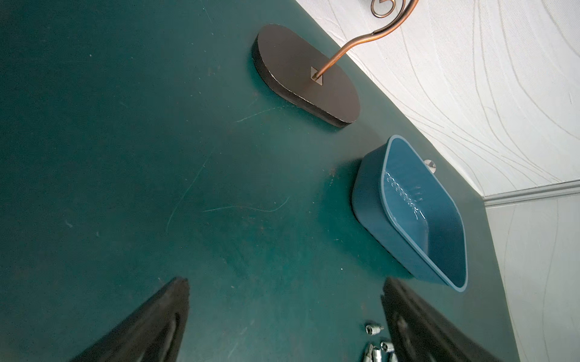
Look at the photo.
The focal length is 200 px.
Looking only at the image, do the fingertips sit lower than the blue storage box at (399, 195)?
Yes.
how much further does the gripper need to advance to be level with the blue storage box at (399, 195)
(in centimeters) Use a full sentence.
Looking down the gripper's axis, the fingertips are behind the blue storage box by 27.7 centimetres.
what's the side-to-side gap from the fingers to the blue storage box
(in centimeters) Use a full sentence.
To be in line with the blue storage box, the fingertips should slide 22.0 centimetres to the right.
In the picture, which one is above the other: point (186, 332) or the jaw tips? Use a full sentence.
The jaw tips appear above point (186, 332) in the picture.
